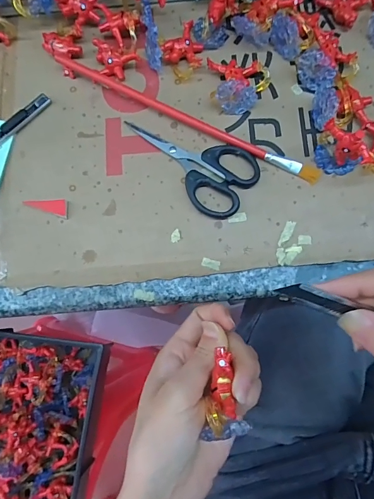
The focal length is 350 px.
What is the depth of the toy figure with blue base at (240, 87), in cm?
32.0
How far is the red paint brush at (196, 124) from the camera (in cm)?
32.3
